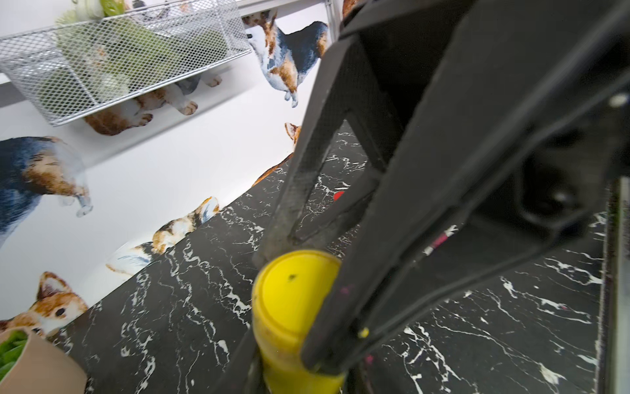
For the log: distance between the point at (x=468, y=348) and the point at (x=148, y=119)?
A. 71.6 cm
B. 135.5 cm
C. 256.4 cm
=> A
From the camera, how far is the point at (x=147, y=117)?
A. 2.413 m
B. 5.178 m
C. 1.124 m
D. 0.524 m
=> D
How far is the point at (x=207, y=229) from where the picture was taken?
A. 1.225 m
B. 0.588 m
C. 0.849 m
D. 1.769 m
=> B
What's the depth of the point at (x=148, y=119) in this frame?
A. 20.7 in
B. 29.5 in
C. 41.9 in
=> A
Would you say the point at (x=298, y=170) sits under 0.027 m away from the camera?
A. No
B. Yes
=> A
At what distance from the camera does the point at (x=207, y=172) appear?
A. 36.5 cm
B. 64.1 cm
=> B
